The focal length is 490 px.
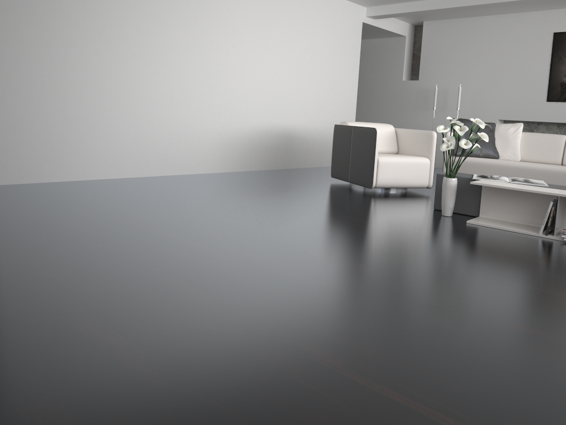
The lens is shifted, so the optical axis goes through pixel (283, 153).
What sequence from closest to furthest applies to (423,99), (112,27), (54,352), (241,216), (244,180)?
(54,352) < (241,216) < (112,27) < (244,180) < (423,99)

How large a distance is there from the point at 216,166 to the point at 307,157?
5.51 ft

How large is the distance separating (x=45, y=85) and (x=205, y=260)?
9.10ft

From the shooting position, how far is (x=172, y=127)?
5254 millimetres

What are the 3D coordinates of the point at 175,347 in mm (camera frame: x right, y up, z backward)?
(-327, -589, -1482)

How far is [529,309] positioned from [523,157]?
409 cm

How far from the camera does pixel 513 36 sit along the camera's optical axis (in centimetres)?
747

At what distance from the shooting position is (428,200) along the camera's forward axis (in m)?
4.70

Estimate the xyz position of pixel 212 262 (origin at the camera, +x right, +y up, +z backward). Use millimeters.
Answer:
(-339, -521, -2339)

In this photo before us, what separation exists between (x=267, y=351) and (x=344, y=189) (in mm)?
3632

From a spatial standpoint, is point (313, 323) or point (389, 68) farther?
point (389, 68)

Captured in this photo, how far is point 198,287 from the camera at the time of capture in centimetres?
200

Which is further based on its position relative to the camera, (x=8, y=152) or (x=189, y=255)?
(x=8, y=152)

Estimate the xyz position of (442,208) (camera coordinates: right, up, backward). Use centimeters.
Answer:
(129, -44, -392)

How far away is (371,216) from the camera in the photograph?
3.71 meters

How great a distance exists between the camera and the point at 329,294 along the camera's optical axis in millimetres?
2016

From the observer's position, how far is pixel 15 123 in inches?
161

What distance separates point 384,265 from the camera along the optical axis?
2460mm

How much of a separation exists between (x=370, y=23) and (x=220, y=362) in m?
7.13

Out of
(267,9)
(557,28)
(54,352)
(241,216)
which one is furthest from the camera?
(557,28)

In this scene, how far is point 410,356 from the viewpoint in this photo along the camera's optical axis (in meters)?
1.52

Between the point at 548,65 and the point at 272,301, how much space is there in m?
6.82

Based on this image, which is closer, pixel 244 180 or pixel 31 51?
pixel 31 51
